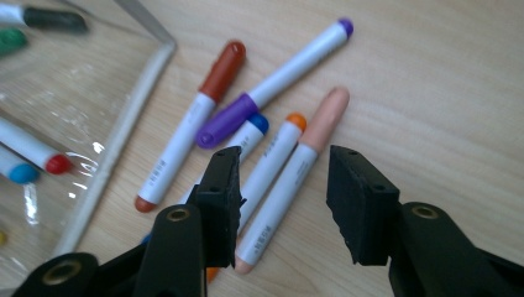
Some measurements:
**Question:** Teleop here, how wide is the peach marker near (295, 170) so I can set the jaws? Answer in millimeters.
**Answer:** Around 13 mm

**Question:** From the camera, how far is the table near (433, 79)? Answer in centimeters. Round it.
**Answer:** Around 19 cm

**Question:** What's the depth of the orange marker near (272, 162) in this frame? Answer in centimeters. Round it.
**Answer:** Around 17 cm

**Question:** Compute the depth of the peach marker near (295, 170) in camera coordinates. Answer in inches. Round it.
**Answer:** Around 7 in

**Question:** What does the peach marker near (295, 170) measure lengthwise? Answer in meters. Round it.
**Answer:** Around 0.14 m

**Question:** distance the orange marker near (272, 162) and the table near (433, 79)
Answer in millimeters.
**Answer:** Around 127 mm

